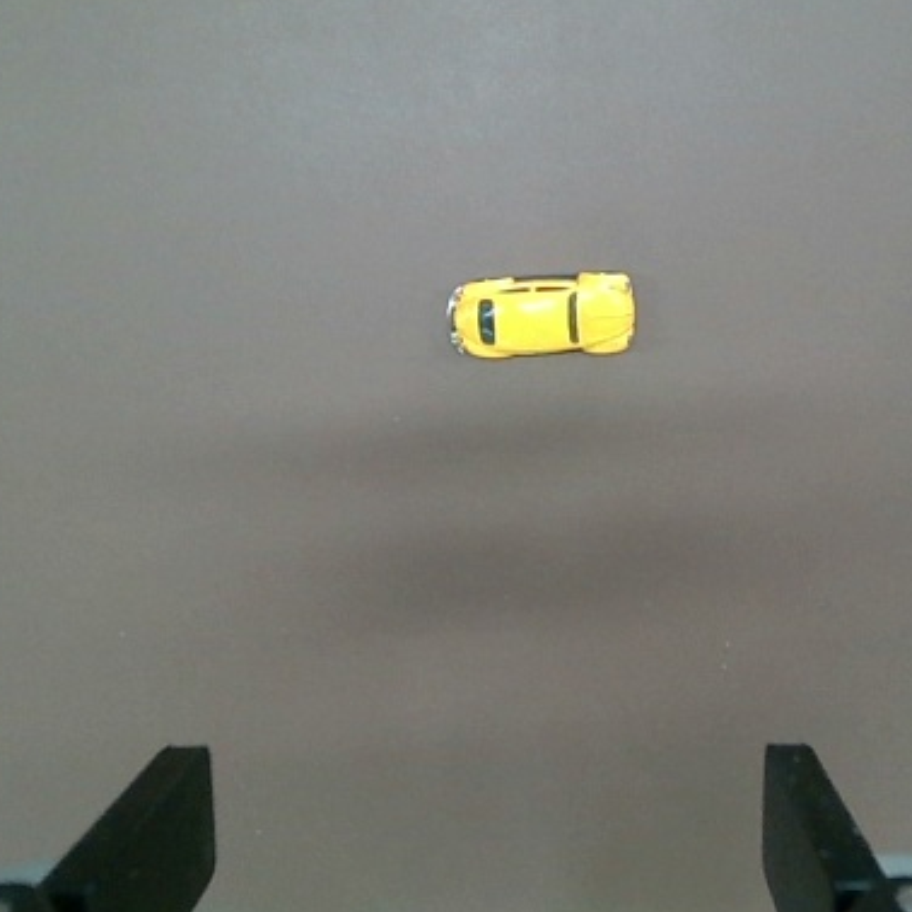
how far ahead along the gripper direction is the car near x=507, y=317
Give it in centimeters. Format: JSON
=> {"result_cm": 37.4}
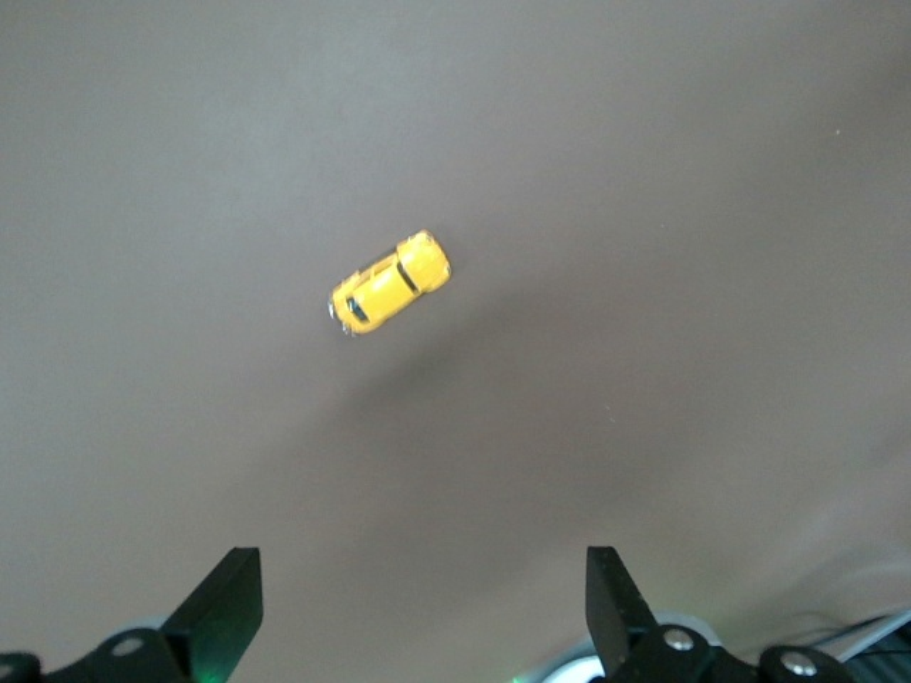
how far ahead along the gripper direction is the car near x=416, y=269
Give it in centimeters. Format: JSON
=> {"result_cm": 30.2}
